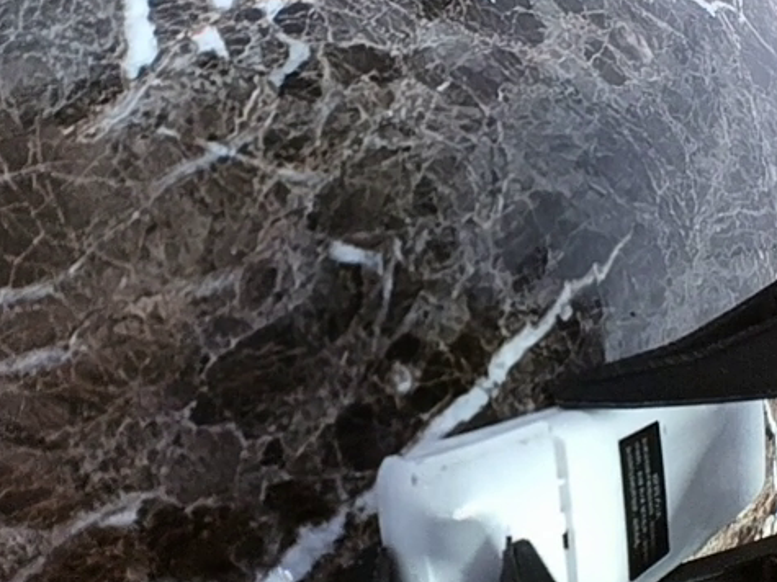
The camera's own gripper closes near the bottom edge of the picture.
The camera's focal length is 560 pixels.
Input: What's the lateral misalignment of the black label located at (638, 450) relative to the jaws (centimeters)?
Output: 4.5 cm to the right
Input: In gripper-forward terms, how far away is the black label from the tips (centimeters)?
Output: 3.1 cm
